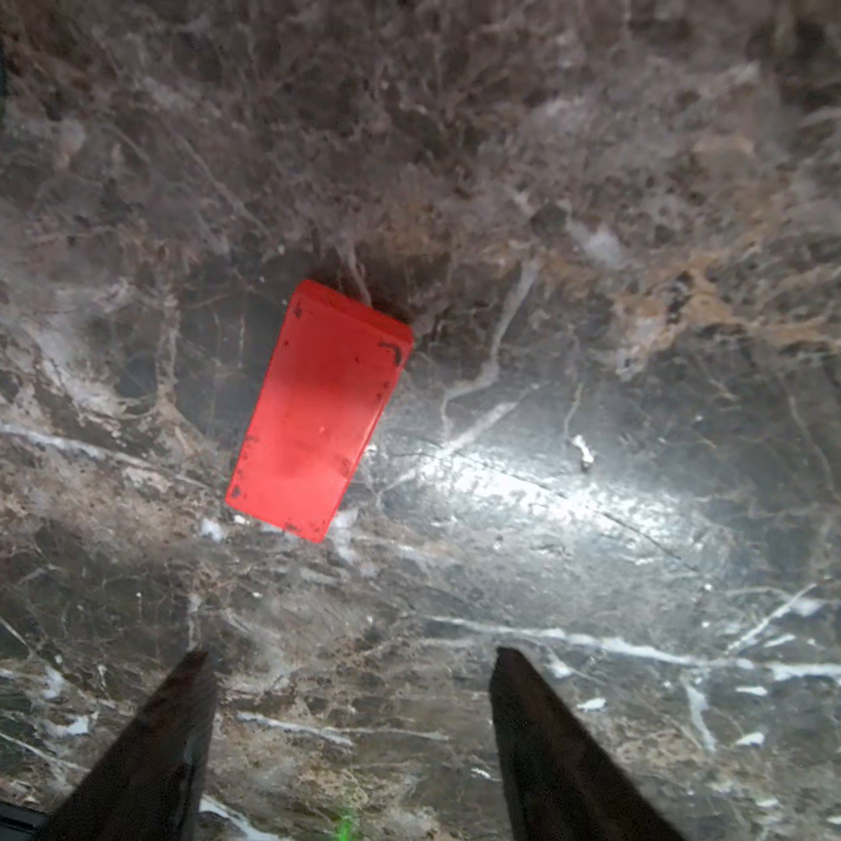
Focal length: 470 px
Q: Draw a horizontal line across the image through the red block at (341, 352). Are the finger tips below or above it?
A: below
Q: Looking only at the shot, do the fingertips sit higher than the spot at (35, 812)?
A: yes
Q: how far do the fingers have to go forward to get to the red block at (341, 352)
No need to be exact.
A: 0.04 m
